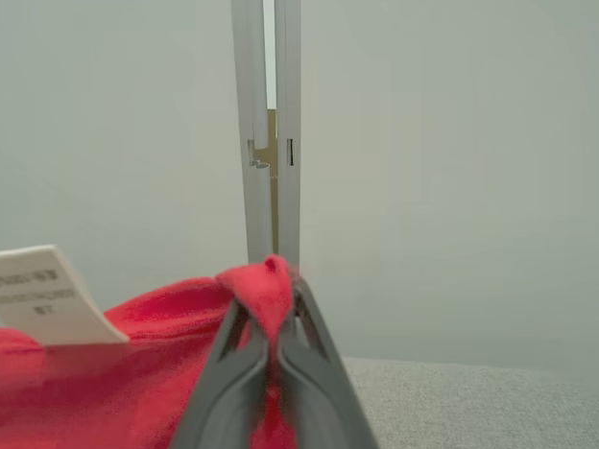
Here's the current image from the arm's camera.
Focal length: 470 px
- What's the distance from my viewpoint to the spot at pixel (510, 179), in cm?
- 60.7 centimeters
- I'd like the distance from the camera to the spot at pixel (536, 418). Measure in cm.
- 35.7 centimeters
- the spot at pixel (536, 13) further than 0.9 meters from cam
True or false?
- false
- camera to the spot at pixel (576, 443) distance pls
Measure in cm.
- 33.3 centimeters
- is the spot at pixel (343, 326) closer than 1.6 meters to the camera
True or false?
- true
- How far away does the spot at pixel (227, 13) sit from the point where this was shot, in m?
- 0.575 meters
